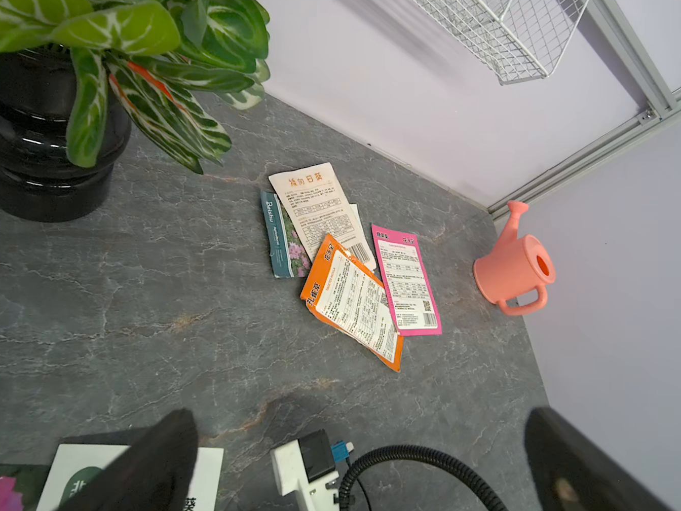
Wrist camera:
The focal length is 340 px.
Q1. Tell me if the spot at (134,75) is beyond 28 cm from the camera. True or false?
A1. False

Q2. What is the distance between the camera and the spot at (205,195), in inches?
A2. 16.1

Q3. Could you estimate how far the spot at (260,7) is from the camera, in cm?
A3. 19.7

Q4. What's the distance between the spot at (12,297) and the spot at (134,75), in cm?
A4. 22.8

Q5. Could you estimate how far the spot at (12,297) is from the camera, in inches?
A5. 10.9

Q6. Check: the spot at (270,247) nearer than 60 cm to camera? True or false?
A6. True

